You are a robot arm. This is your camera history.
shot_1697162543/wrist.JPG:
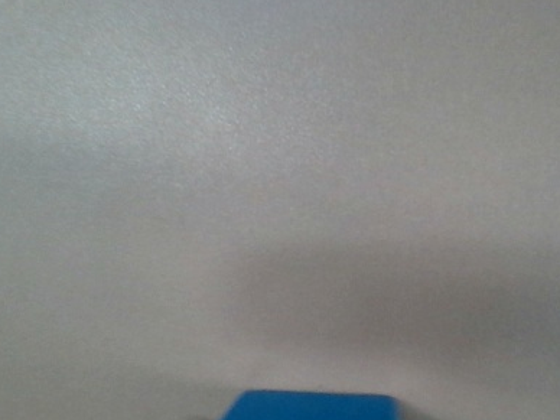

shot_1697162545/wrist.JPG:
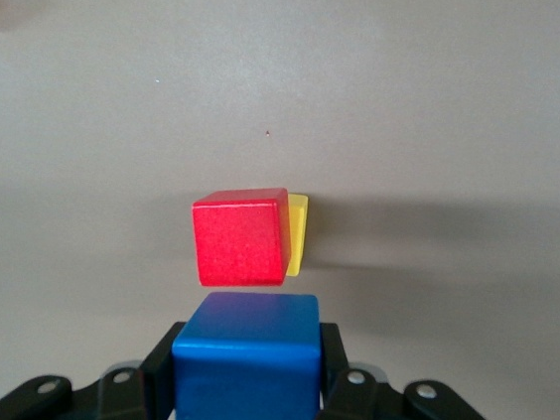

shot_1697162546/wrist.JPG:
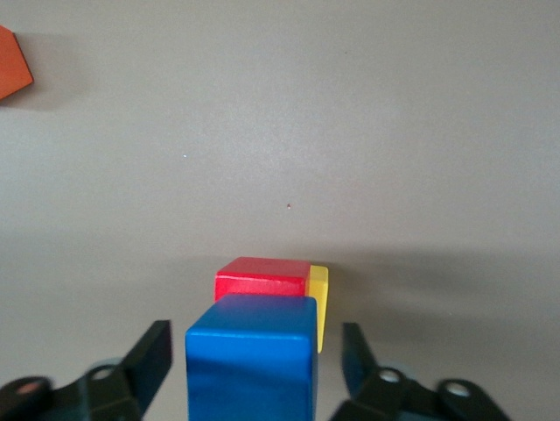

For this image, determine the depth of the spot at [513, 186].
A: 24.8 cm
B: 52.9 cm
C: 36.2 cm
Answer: A: 24.8 cm
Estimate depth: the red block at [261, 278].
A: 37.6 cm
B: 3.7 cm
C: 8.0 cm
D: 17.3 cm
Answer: D: 17.3 cm
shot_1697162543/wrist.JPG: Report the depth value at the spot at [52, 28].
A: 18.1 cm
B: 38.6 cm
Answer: A: 18.1 cm
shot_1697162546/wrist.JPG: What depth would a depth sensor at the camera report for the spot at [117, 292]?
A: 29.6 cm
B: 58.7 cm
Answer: A: 29.6 cm
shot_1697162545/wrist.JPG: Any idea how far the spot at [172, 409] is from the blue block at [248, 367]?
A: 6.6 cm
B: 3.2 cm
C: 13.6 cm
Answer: B: 3.2 cm
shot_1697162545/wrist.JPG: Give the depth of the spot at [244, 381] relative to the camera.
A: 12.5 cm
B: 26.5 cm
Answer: A: 12.5 cm
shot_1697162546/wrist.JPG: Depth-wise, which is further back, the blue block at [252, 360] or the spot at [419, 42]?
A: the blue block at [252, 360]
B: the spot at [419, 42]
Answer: B: the spot at [419, 42]
